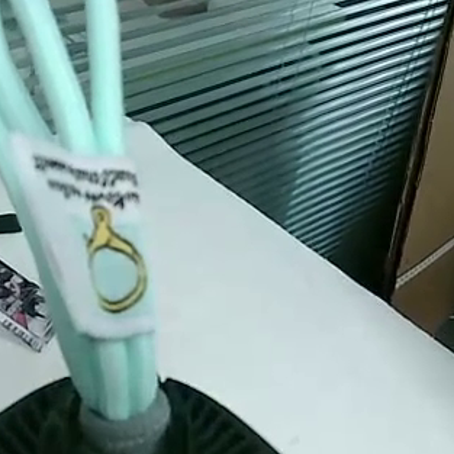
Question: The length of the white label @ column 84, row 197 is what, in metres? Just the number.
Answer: 0.031

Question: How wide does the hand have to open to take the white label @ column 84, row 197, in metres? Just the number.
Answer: 0.017

